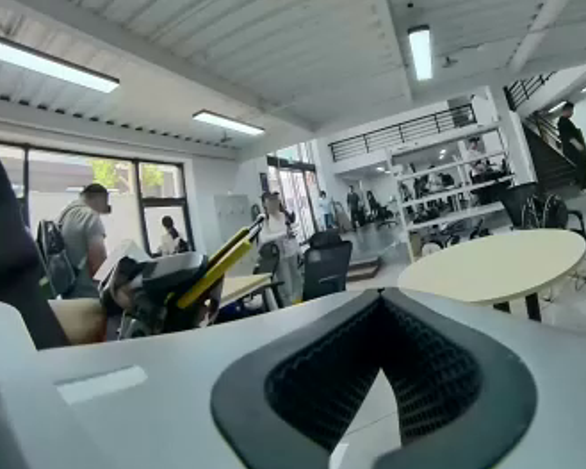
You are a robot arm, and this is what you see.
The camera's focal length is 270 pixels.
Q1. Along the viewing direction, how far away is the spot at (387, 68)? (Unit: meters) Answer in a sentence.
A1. The range from the camera to the spot at (387, 68) is 2.86 meters.

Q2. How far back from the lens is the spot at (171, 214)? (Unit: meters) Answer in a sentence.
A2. The camera is separated from the spot at (171, 214) by 4.71 meters.

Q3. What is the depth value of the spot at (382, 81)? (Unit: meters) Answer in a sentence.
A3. Looking through the camera, the spot at (382, 81) is about 3.22 meters away.

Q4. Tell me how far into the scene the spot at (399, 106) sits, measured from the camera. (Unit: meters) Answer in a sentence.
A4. From the viewpoint of this photo, the spot at (399, 106) is 3.82 meters away.

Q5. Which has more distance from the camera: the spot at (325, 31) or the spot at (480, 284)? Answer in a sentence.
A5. Between the spot at (480, 284) and the spot at (325, 31), the more distant from the lens is the spot at (325, 31).

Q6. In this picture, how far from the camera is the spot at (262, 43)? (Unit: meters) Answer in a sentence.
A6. The camera is separated from the spot at (262, 43) by 2.19 meters.

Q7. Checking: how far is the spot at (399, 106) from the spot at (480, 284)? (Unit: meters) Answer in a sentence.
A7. Going straight from the spot at (399, 106) to the spot at (480, 284) covers 3.82 meters.

